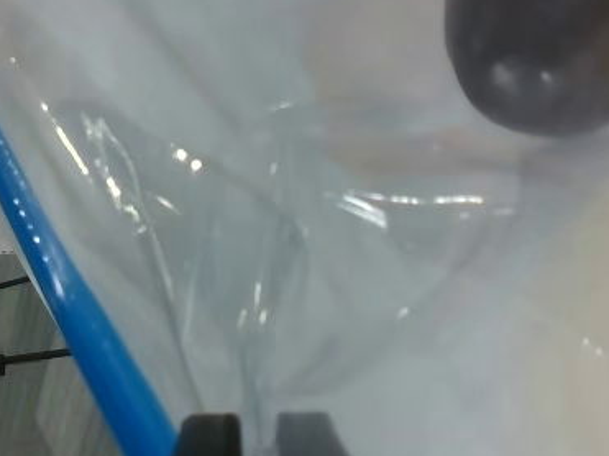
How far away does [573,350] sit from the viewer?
0.244 meters

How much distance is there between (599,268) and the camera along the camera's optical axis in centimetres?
24.0

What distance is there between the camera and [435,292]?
270mm

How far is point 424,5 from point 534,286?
0.084 meters

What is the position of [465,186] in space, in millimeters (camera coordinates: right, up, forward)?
(42, 11, 267)

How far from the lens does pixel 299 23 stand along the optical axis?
317 mm

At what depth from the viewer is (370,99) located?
0.295m

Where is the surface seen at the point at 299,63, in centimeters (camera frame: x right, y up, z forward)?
(-0.2, 5.2, 31.5)

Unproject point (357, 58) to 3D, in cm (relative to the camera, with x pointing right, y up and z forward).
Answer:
(1.6, 5.1, 29.9)

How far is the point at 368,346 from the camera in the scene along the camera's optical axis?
10.99 inches

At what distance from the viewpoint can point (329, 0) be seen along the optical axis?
30.8 cm

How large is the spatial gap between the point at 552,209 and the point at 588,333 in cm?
3.1

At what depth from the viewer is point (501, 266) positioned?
259 millimetres

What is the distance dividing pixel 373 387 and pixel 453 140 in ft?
0.235

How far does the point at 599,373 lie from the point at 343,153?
0.325 ft

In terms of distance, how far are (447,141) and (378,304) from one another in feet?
0.160

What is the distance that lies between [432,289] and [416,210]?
0.075 ft

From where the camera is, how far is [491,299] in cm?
26.0
